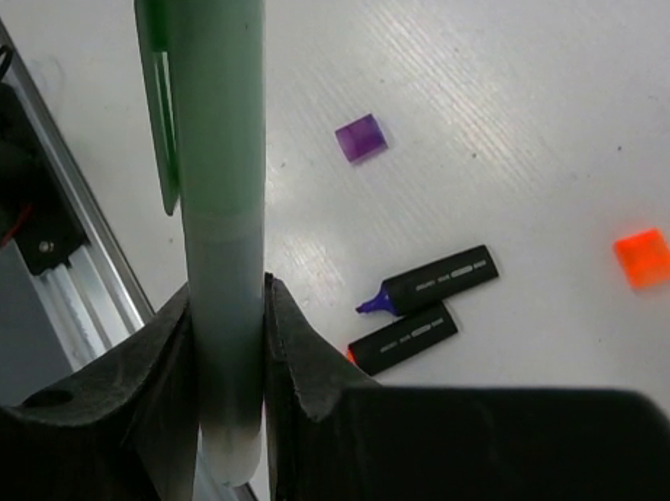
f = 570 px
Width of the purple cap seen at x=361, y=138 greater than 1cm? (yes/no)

Yes.

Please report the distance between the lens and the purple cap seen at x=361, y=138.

~42.0cm.

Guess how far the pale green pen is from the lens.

~7.9cm.

